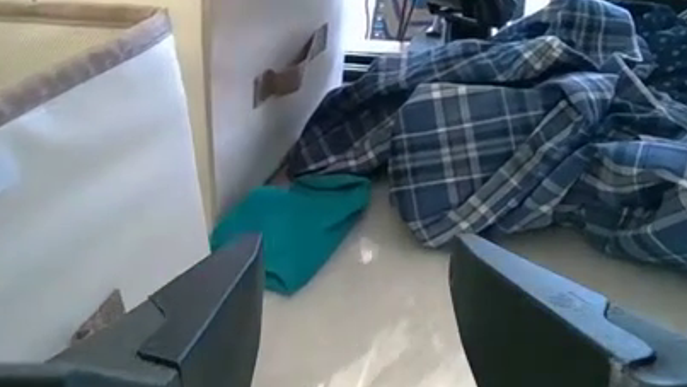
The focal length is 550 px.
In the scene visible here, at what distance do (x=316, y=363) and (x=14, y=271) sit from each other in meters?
0.203

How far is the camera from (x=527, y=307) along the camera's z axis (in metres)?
0.078

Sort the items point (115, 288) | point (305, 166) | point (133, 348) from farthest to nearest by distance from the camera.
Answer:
point (305, 166)
point (115, 288)
point (133, 348)

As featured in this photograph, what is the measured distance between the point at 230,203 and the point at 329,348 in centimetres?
14.8

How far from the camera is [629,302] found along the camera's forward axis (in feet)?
1.252

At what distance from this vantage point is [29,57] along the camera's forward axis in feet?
0.868

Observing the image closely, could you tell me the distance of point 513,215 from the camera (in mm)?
412

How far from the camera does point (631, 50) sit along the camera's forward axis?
0.477 meters

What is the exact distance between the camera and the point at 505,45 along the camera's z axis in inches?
17.77

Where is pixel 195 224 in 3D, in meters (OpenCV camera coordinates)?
(-0.078, 0.016, 0.284)

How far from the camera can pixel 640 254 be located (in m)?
0.395

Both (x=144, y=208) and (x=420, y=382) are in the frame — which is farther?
(x=420, y=382)

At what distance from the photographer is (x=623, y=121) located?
0.425 meters

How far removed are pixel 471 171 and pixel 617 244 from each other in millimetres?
111

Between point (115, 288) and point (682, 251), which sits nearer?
point (115, 288)

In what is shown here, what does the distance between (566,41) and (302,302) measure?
317mm

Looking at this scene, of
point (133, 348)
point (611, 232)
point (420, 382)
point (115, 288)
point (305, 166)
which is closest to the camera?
point (133, 348)

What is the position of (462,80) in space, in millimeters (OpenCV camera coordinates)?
(92, -88, 438)

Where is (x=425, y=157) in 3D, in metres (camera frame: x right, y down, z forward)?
(0.060, -0.027, 0.420)

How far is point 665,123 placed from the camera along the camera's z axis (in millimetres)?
425

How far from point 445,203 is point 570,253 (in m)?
0.099

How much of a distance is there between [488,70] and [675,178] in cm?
14.6
